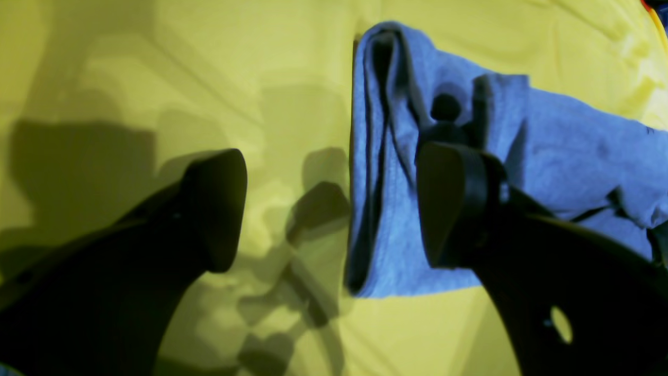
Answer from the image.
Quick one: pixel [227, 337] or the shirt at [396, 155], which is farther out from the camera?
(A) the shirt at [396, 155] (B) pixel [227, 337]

(A)

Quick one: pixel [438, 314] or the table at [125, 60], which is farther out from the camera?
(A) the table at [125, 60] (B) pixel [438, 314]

(B)

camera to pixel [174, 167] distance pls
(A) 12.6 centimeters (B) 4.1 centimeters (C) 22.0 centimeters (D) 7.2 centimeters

(A)

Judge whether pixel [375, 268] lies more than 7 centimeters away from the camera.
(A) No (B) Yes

(B)

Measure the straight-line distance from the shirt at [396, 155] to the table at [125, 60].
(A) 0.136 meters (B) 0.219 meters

(A)

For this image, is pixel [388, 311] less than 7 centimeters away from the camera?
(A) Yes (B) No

(B)

